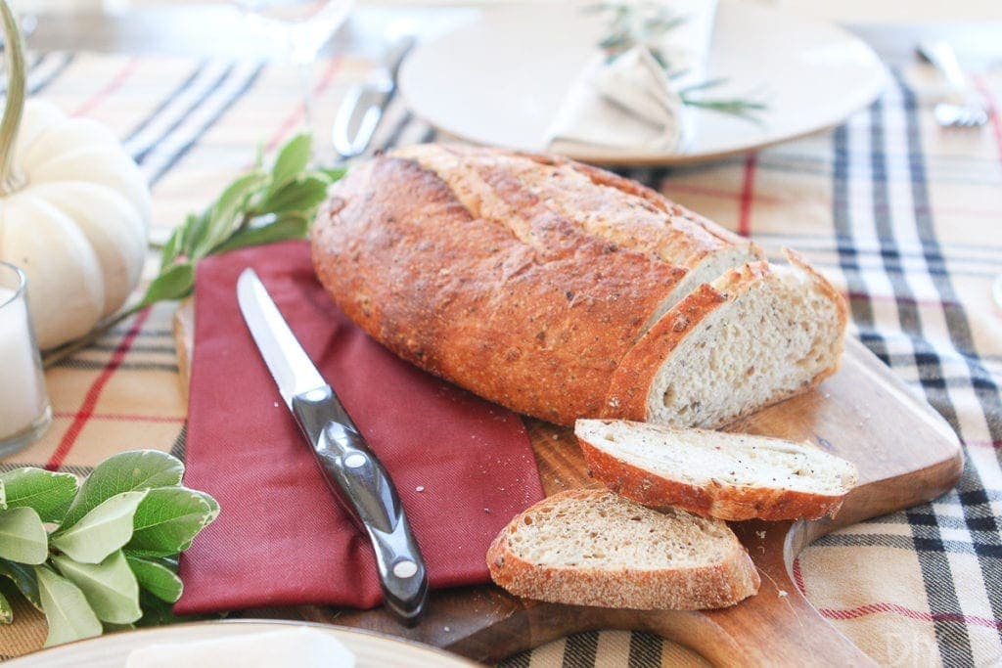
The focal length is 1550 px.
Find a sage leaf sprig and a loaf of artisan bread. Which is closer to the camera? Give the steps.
Sage leaf sprig: at (232, 227), depth ≈ 82.0 cm
Loaf of artisan bread: at (569, 289), depth ≈ 65.4 cm
Depths: 65.4 < 82.0
Answer: loaf of artisan bread
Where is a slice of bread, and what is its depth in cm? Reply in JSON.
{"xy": [714, 469], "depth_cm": 59.8}
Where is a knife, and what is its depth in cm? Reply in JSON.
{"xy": [339, 452], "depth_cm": 62.1}
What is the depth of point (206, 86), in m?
1.098
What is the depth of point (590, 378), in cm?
64.0
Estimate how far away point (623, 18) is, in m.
0.991
